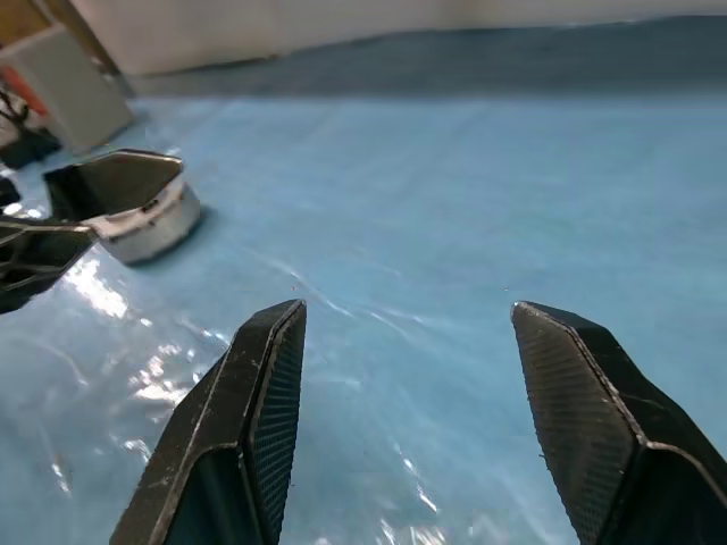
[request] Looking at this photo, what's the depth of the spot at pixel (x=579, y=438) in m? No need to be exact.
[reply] 0.07 m
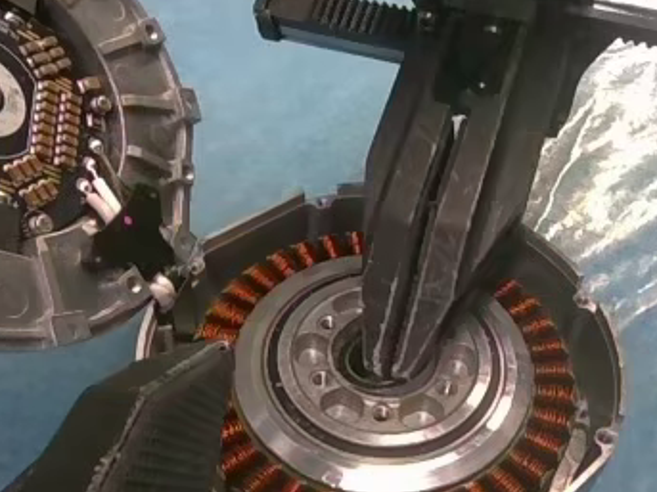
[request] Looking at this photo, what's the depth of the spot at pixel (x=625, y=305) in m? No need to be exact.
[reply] 0.19 m
